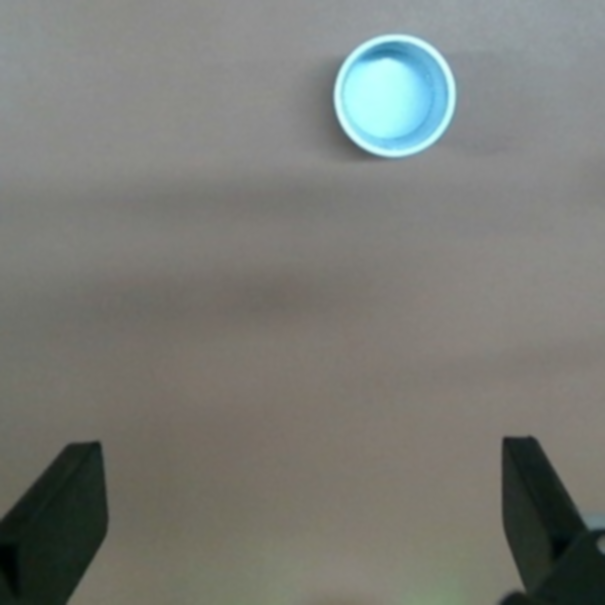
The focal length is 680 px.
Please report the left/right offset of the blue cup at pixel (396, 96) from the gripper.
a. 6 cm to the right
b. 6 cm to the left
a.
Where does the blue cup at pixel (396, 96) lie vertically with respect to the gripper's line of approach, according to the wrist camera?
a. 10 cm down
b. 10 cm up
b.
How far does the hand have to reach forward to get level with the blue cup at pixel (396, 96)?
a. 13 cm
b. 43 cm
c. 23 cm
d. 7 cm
b.
